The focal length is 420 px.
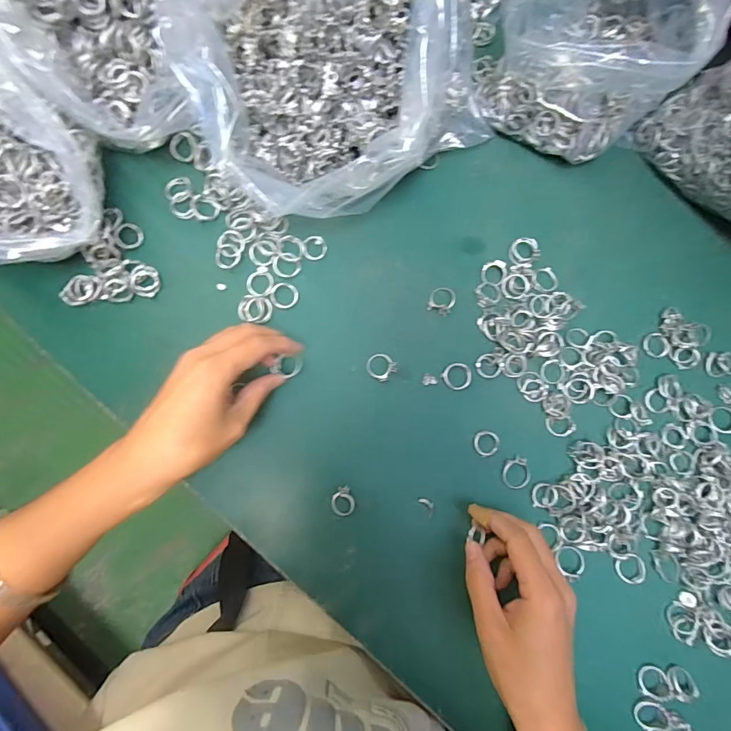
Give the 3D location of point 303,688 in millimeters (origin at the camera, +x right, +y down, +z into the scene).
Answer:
(-35, 181, 234)

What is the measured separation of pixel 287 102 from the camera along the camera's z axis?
310 mm

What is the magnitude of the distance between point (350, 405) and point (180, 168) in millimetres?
253

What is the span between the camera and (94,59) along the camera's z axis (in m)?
0.314

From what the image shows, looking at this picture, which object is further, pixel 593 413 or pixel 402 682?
pixel 593 413

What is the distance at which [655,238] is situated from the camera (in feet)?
1.295

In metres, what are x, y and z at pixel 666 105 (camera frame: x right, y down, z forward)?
(0.272, -0.236, 0.379)

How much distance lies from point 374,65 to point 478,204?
14.1 cm

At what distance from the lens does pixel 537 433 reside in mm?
353

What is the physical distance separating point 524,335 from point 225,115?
0.914 feet

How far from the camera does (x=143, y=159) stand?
360mm

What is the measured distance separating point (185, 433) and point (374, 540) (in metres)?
0.171

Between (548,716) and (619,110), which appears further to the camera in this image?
(619,110)

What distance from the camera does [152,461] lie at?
9.94 inches

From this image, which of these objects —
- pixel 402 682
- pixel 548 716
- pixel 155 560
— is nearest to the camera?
pixel 548 716

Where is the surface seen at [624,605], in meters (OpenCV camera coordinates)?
(0.209, 0.194, 0.338)

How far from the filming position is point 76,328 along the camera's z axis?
1.126ft

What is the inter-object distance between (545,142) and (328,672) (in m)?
0.452

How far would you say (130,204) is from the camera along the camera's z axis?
35.6 centimetres

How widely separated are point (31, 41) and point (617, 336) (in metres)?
0.485

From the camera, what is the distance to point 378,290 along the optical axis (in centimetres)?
36.5

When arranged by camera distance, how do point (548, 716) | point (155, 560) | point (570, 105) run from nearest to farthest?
point (548, 716)
point (570, 105)
point (155, 560)

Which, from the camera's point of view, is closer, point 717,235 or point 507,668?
point 507,668
